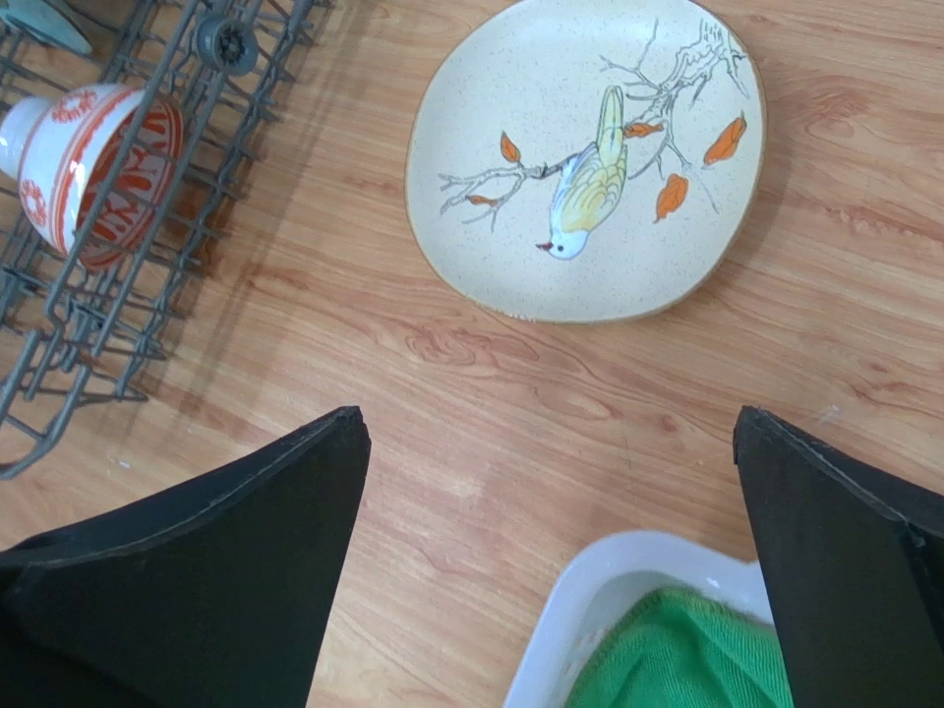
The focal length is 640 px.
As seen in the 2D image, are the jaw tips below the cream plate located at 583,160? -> yes
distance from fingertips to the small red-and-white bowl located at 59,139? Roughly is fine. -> 13in
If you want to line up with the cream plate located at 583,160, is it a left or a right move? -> right
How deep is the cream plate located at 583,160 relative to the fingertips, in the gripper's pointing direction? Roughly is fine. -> 9in
